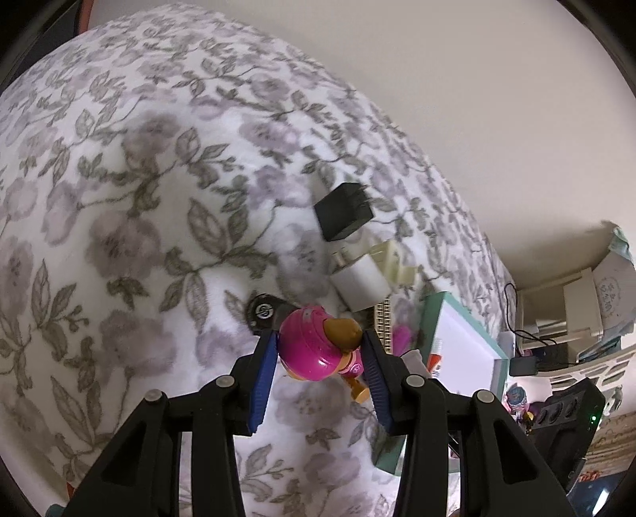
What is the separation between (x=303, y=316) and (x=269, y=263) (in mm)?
101

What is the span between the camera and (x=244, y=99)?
242mm

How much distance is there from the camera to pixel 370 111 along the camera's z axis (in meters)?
0.374

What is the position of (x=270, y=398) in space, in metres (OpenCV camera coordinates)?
(-0.038, 0.102, 0.178)

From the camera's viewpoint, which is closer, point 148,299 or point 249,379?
point 249,379

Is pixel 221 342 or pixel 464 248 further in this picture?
pixel 464 248

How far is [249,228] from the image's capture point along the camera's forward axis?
0.677 ft

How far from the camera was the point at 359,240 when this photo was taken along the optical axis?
268 millimetres

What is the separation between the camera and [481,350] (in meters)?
0.357

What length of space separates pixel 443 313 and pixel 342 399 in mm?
198

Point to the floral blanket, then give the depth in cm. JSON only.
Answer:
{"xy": [139, 199], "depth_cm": 16.0}

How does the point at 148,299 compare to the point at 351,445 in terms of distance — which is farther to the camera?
the point at 351,445

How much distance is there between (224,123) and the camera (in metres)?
0.214

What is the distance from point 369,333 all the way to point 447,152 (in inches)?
18.90

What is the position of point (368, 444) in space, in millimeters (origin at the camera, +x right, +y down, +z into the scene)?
(54, 180, 208)

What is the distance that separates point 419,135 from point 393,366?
48.8 centimetres

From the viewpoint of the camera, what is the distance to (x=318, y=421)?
0.191 metres

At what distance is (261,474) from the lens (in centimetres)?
15.1
